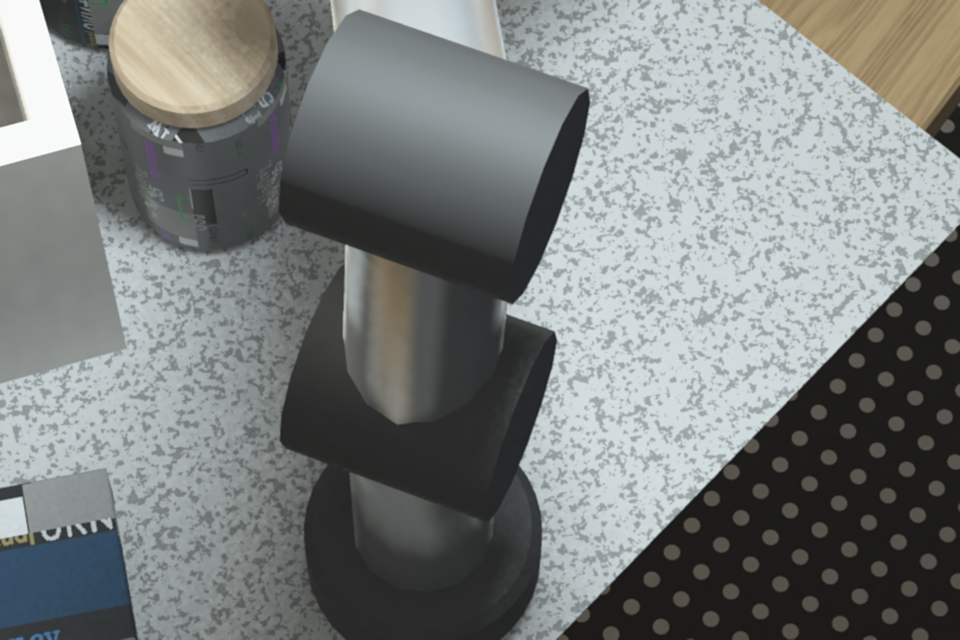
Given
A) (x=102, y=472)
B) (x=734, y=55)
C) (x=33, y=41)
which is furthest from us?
(x=734, y=55)

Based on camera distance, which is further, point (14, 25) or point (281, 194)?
point (14, 25)

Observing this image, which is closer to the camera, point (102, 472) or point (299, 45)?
point (102, 472)

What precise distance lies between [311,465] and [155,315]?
0.088m

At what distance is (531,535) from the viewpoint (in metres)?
1.194

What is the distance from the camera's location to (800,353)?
1263mm

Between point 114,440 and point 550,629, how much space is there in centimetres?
18.2

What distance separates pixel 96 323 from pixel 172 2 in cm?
12.8

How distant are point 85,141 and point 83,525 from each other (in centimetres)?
17.6

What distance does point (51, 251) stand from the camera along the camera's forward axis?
1.171 m

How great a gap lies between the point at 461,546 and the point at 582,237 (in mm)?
177

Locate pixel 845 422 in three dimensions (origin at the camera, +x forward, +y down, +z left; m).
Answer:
(2.192, 0.069, -0.245)

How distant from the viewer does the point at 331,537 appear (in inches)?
46.97

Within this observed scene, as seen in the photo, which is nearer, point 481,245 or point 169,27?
point 481,245

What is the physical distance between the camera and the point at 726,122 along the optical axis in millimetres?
1305

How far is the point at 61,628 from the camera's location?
46.68 inches

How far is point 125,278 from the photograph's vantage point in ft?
4.181

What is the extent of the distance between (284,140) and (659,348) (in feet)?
0.543

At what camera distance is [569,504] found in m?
1.236

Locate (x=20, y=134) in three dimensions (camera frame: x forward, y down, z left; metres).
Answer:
(1.109, -0.063, 0.156)

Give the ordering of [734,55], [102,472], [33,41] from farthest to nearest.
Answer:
1. [734,55]
2. [102,472]
3. [33,41]

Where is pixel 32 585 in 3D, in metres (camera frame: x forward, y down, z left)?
(1.192, 0.097, 0.163)

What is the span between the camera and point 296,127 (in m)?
0.935
